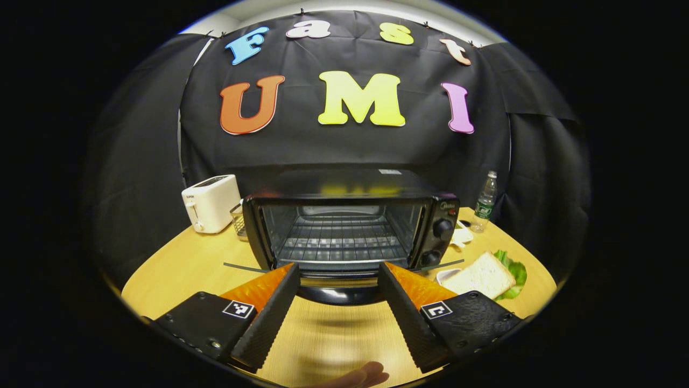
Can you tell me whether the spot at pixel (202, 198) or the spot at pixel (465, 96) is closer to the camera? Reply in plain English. The nearer one is the spot at pixel (202, 198).
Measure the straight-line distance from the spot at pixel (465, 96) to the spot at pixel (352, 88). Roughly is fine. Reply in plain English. I get 54cm.
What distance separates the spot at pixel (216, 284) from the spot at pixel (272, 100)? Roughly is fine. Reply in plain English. approx 69cm
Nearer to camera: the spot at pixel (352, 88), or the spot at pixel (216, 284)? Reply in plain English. That would be the spot at pixel (216, 284).
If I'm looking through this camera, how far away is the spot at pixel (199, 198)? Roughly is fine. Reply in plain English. Depth: 35cm.
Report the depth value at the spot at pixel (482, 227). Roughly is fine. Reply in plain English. The camera is 37cm from the spot at pixel (482, 227).
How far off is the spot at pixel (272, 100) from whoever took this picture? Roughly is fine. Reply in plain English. 53cm or so.
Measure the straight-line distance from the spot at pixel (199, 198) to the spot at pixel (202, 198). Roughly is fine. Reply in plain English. 1cm or so.
